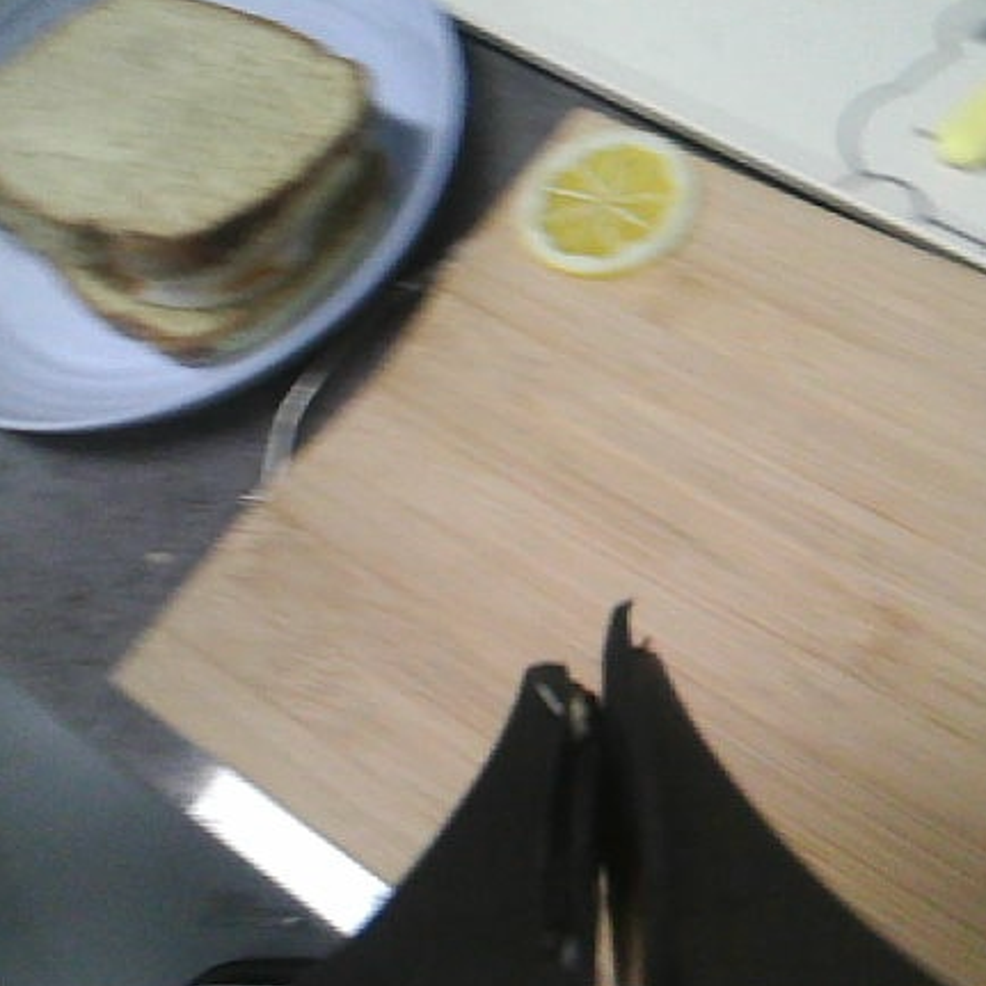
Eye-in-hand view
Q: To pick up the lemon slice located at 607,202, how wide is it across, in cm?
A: roughly 6 centimeters
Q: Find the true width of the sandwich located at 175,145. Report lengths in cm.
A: roughly 14 centimeters
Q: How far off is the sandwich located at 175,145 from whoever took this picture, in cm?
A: roughly 36 centimeters
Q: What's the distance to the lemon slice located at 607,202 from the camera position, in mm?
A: roughly 377 millimeters
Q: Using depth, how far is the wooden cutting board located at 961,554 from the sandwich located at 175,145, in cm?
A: roughly 27 centimeters
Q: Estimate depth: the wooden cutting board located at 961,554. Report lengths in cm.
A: roughly 31 centimeters
